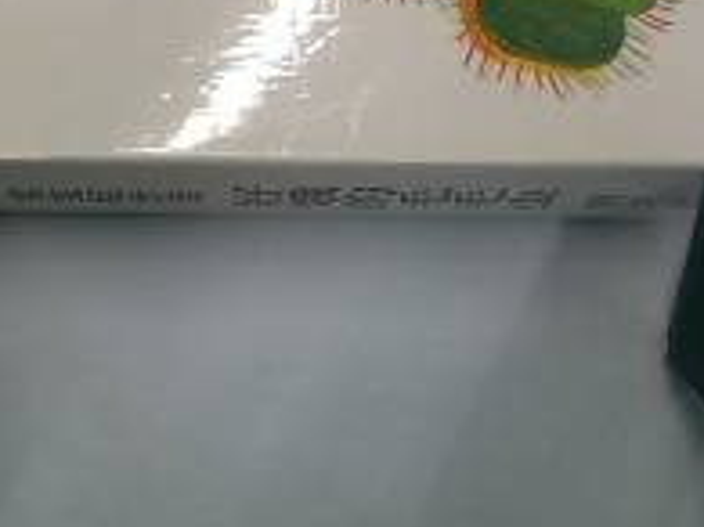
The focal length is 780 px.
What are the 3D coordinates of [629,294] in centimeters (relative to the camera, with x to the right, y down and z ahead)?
(3.5, 0.4, 10.8)

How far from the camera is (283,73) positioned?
93mm

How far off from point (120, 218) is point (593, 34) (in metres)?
0.066

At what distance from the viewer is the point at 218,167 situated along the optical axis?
0.284 feet

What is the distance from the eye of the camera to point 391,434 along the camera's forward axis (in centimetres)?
9.8

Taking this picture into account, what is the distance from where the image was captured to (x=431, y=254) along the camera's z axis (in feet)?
0.348

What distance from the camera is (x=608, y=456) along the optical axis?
3.94 inches

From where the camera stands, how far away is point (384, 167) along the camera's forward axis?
0.310 feet

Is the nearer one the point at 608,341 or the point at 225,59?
the point at 225,59

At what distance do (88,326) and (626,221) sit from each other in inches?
2.89

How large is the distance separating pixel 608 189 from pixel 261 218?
4.4cm

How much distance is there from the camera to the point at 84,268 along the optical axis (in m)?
0.099

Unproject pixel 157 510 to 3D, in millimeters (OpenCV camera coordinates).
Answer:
(-23, 29, 91)

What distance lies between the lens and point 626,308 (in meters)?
0.108

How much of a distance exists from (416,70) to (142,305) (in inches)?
1.79

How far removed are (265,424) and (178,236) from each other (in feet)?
0.088

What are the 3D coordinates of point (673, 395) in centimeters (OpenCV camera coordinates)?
(3.9, 1.6, 10.4)

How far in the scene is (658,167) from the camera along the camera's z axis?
0.100m

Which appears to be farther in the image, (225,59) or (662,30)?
(662,30)

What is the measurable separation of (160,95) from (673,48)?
0.066m
